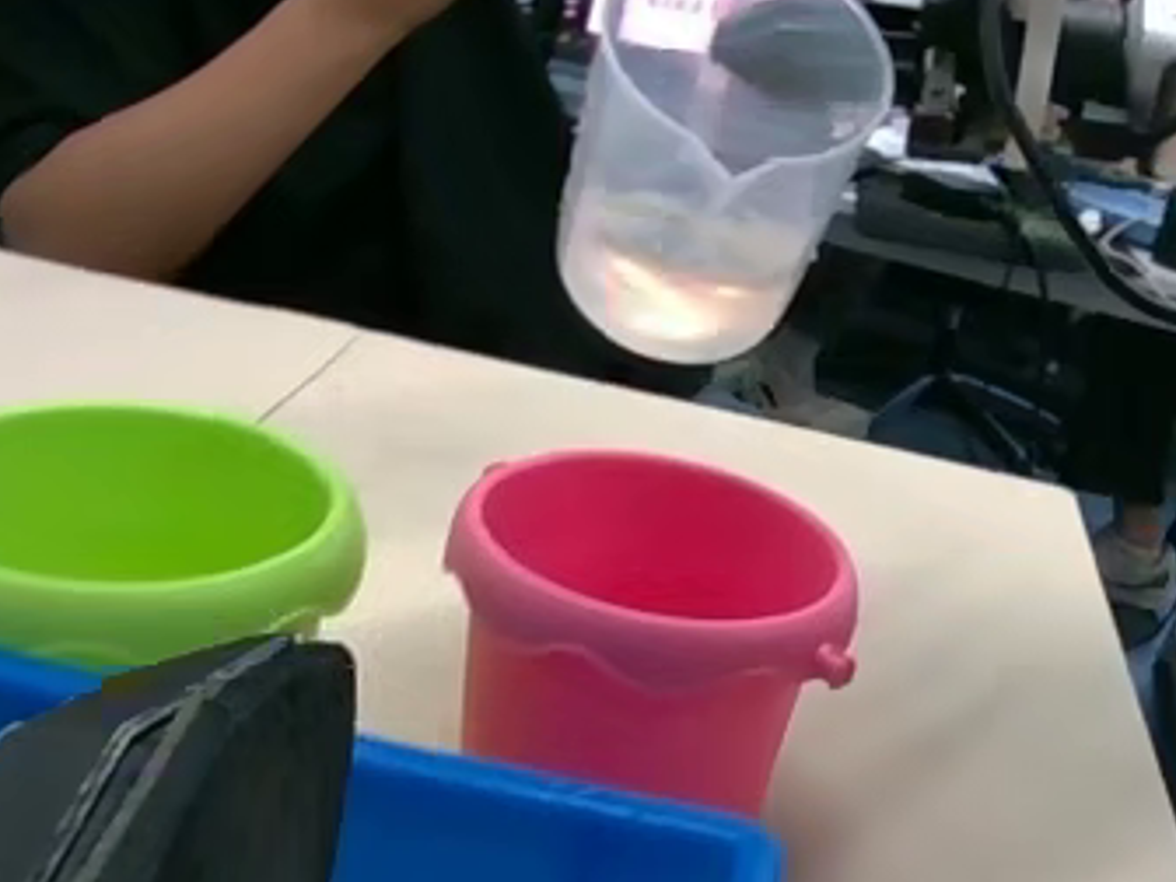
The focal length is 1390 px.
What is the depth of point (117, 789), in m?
0.067
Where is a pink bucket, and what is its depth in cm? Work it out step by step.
Position in the image: (621, 642)
Edges: (464, 585), (852, 665)
Size in pixels = sqrt((852 - 464)**2 + (665 - 585)**2) = 396 px
True size ~ 10.2 cm
Distance = focal length * true size / size in pixels = 1390 * 10.2 / 396 = 35.8 cm
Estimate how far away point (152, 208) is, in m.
0.808
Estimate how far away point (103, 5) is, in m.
0.821
